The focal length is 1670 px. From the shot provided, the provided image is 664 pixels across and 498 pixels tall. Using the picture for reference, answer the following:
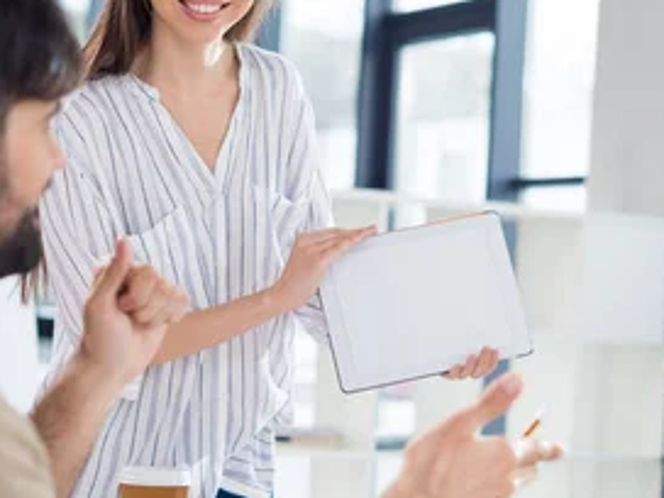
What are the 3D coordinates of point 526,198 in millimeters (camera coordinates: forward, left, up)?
(5963, -697, 181)

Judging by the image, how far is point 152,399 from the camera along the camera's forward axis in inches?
84.6

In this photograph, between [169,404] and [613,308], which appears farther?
[613,308]

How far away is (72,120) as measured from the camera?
7.30 ft

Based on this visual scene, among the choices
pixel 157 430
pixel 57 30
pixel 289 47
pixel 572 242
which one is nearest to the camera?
pixel 57 30

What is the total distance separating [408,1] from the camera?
6597 mm

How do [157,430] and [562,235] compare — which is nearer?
[157,430]

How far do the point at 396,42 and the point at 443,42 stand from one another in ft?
0.94

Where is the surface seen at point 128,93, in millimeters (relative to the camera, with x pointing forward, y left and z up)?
(2252, 269, 206)

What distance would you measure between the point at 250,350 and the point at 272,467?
16cm

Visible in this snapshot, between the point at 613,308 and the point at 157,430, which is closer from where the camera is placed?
the point at 157,430

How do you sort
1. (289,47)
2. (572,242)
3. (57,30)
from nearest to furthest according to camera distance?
(57,30) < (572,242) < (289,47)

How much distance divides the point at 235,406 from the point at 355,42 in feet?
16.0

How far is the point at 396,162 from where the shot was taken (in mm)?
6764

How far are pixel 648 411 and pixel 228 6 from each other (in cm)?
288

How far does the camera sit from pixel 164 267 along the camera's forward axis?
217 centimetres

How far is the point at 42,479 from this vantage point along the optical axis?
1.02 metres

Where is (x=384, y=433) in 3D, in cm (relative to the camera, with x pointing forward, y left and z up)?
(615, -19, -68)

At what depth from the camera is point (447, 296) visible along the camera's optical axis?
2.06 metres

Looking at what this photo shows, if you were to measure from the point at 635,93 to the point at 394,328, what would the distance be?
2.95 m

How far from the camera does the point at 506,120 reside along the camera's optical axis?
5.99m

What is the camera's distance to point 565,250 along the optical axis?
4.70 meters

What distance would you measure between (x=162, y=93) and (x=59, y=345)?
14.4 inches
